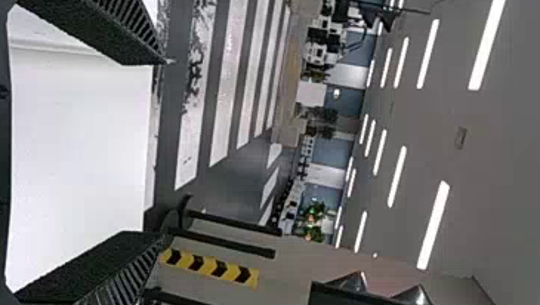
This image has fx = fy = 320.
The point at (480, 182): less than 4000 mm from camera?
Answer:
Yep
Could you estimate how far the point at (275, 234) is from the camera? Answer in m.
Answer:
2.870 m
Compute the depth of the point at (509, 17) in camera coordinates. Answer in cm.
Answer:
318.1 cm
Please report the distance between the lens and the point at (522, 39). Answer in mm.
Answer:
2864 mm
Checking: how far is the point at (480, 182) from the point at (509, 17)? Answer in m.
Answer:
1.743 m
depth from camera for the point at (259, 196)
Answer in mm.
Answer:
6901 mm
